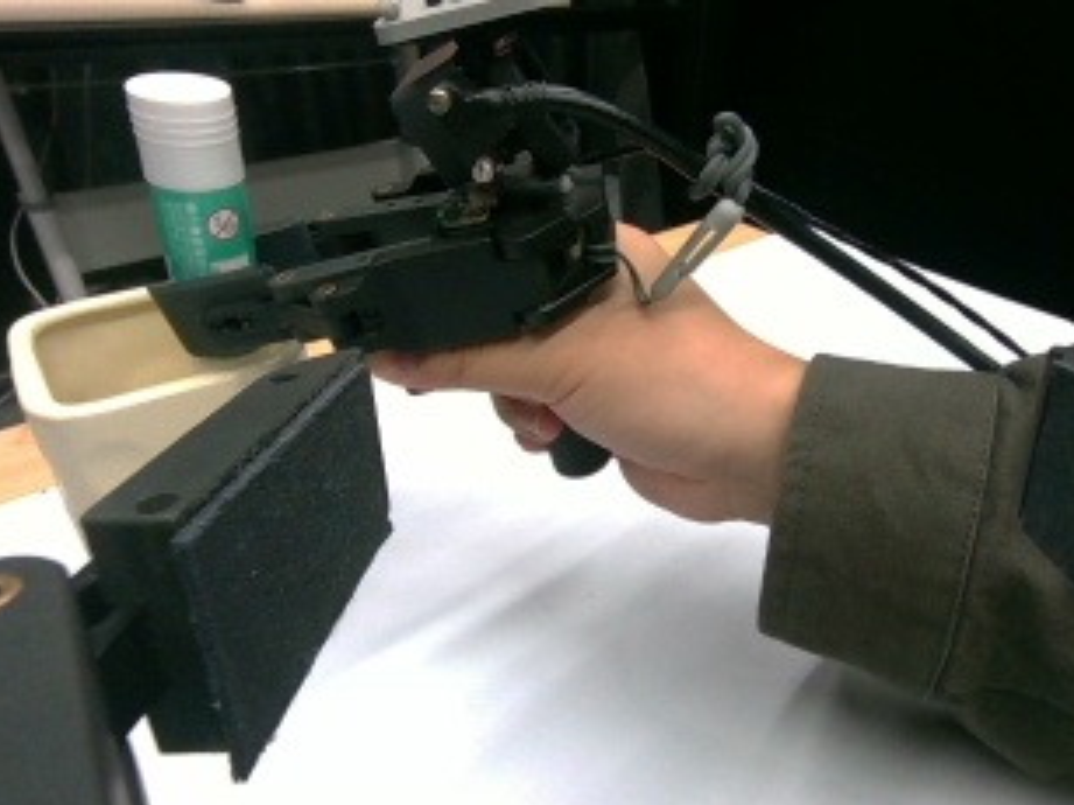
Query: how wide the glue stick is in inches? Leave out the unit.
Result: 1.1
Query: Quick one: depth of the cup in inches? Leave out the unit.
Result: 11.2
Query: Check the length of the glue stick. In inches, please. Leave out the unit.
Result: 2.3
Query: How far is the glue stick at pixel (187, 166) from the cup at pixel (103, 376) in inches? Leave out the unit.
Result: 4.5
